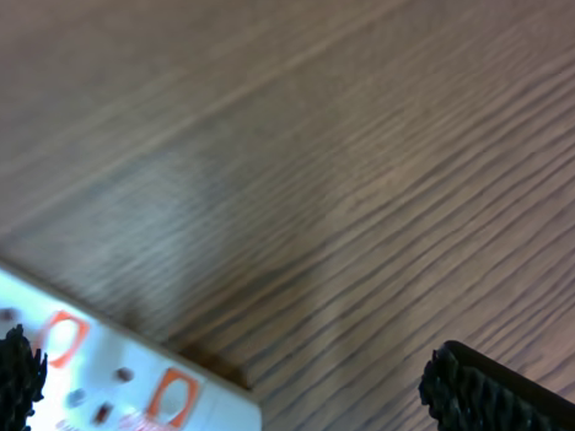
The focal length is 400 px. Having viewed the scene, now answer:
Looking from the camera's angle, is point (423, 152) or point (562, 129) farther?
point (562, 129)

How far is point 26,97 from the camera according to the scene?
191mm

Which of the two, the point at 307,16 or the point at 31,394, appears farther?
the point at 307,16

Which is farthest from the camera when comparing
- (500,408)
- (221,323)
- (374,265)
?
(374,265)

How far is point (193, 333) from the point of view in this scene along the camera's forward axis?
193mm

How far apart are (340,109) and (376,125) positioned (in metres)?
0.022

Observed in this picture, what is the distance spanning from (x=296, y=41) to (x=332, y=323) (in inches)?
6.14

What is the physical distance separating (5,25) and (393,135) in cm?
21.8

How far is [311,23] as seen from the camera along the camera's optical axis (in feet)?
0.754

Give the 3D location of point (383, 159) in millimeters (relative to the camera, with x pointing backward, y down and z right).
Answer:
(-227, -31, 52)

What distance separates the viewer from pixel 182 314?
0.193 metres

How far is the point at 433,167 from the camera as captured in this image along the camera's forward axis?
23.2 cm

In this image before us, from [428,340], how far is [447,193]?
3.17 inches

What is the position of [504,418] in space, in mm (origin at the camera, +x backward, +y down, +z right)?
(-79, 38, 40)

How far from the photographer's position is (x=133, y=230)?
19.3 centimetres

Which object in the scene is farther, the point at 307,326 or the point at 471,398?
the point at 307,326

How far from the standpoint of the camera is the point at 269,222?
0.209 metres

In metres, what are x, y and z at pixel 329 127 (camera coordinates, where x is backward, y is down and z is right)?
(-0.223, -0.049, 0.023)

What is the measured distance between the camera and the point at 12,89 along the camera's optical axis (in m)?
0.190

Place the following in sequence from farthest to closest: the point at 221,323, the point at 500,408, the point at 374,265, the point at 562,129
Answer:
the point at 562,129 > the point at 374,265 > the point at 221,323 > the point at 500,408

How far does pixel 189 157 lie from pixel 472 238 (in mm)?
160

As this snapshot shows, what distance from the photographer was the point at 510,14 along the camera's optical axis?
0.845ft

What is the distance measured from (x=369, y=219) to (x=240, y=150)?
78 millimetres
